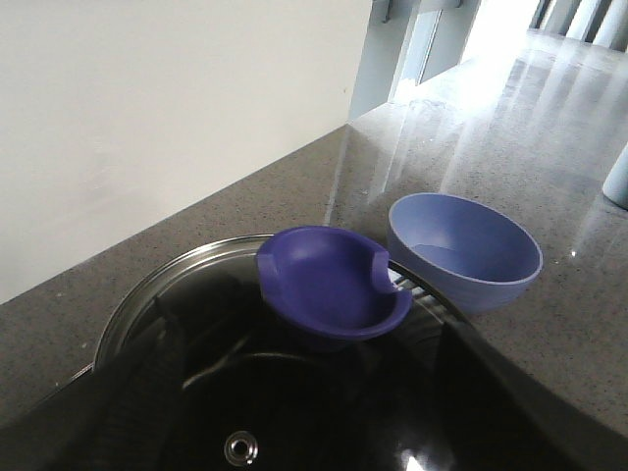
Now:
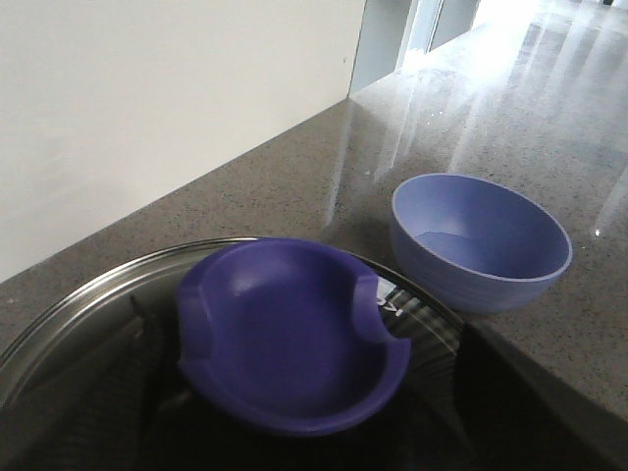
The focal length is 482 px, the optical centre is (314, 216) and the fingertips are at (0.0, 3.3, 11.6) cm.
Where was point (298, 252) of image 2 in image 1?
[333, 236]
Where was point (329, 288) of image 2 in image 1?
[353, 259]
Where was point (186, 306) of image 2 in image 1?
[263, 266]
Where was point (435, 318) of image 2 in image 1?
[427, 296]
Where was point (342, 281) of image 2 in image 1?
[364, 254]
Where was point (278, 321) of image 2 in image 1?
[319, 278]
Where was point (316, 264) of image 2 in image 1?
[346, 243]
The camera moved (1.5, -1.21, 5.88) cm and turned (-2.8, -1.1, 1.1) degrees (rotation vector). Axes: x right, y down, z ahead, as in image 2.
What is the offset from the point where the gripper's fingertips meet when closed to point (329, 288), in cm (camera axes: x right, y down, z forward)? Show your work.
Match in image 1: (353, 259)
Lens distortion: small
Corrected for the turn = (353, 259) rotated by (2.8, 1.1, -1.1) degrees = (363, 235)
Parallax in y = 235 − 288 = -53 px
Pixels from centre = 235 − 216 = 19 px
Depth = (focal length × move down − pixels from centre × move ahead) / parallax = (482 × (-1.21) − 19 × 5.88) / (-53) = (-583.22 − 111.72) / (-53) = -694.94 / (-53) = 13.1 cm
Right of the camera = (x − centre x) × depth / focal length = (329 − 314) × 13.1 / 482 = 0.4 cm
Down from the camera = (y − centre y) × depth / focal length = (288 − 216) × 13.1 / 482 = 2.0 cm
From the fingertips = (right, down, depth) − fingertips = (0.4, 2.0, 13.1) − (0.0, 3.3, 11.6) = (0.4, -1.3, 1.5) cm
Between the fingers? no
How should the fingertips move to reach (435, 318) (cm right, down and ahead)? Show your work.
Match in image 1: (427, 296)
Lens distortion: small
Corrected for the turn = (427, 296) rotated by (2.8, 1.1, -1.1) degrees = (437, 270)
Parallax in y = 270 − 318 = -48 px
Pixels from centre = 270 − 216 = 54 px
Depth = (focal length × move down − pixels from centre × move ahead) / parallax = (482 × (-1.21) − 54 × 5.88) / (-48) = (-583.22 − 317.52) / (-48) = -900.74 / (-48) = 18.8 cm
Right of the camera = (x − centre x) × depth / focal length = (435 − 314) × 18.8 / 482 = 4.7 cm
Down from the camera = (y − centre y) × depth / focal length = (318 − 216) × 18.8 / 482 = 4.0 cm
From the fingertips = (right, down, depth) − fingertips = (4.7, 4.0, 18.8) − (0.0, 3.3, 11.6) = (4.7, 0.7, 7.2) cm
Between the fingers? no
